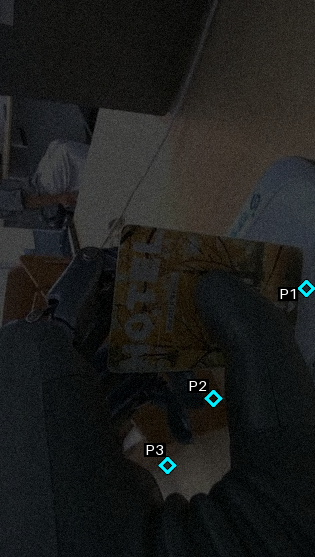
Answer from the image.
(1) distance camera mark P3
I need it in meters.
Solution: 0.311 m
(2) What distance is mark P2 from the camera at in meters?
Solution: 0.240 m
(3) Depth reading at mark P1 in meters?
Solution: 0.152 m
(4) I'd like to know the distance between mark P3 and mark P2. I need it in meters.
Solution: 0.123 m
